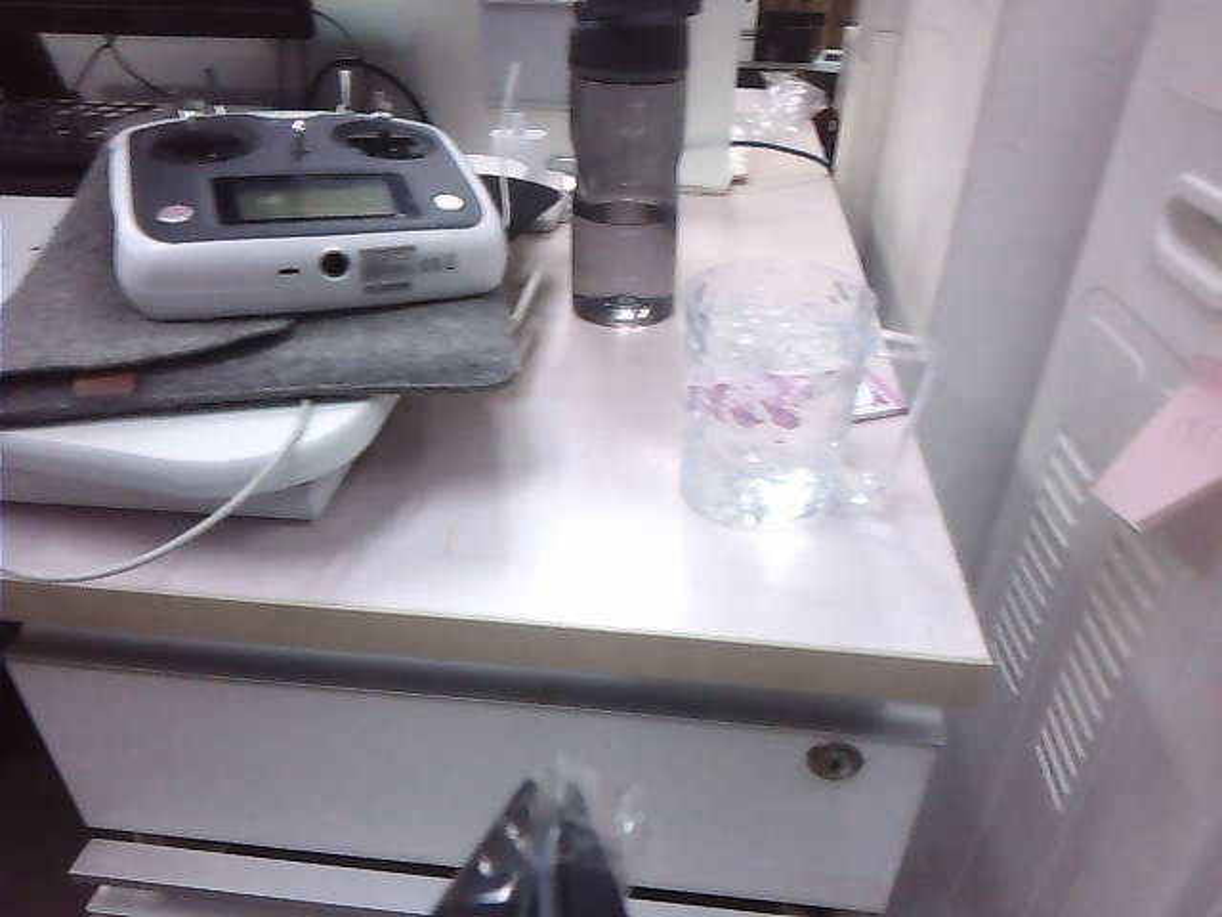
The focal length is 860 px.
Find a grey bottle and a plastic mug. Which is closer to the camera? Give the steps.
Grey bottle: at (625, 161), depth ~ 51.5 cm
Plastic mug: at (774, 392), depth ~ 33.4 cm
Compare the depths: 33.4 < 51.5
Answer: plastic mug
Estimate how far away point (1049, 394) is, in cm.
53.0
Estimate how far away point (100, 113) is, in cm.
64.7
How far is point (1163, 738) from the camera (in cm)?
39.0
